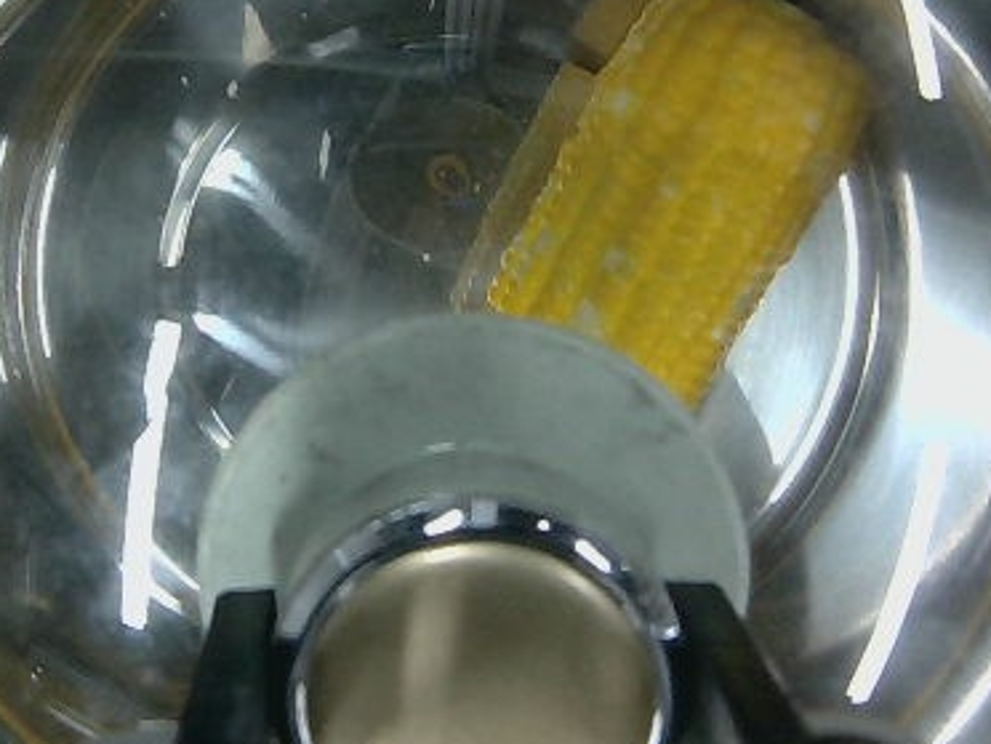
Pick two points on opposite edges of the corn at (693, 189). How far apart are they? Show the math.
True size ≈ 4.9 cm
Opposite edges: (576, 116), (792, 252)
Size in pixels = sqrt((792 - 576)^2 + (252 - 116)^2) = 255 px
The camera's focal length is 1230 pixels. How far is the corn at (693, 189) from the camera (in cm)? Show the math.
Depth = focal length * true size / size in pixels = 1230 * 4.9 / 255 = 23.6 cm
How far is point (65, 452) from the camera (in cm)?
27.9
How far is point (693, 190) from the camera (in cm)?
22.8
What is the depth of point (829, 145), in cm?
22.8
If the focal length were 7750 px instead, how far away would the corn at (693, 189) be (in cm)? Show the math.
Depth = focal length * true size / size in pixels = 7750 * 4.9 / 255 = 148.9 cm
